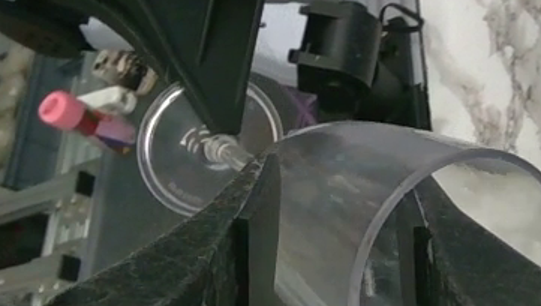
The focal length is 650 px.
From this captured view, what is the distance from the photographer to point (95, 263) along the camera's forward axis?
0.88 metres

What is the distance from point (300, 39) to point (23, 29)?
240 mm

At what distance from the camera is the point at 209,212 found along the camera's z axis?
11.1cm

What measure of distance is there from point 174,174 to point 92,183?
26.40 inches

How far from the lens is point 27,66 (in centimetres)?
237.1

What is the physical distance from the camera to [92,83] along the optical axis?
101.8cm

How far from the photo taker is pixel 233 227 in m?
0.10

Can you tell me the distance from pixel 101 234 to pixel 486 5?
56.8cm

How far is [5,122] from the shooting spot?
2.31 meters

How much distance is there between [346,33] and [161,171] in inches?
11.80

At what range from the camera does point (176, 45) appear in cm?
30.2

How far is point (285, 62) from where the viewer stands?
56.9 cm

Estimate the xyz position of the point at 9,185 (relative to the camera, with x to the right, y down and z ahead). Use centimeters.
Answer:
(-82.6, 9.6, 225.1)

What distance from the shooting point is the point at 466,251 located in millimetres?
87

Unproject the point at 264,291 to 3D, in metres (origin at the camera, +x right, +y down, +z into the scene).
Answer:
(-0.001, 0.022, 0.110)

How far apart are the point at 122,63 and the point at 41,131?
1458mm

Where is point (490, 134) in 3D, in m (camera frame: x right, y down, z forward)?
(0.205, -0.017, 0.585)
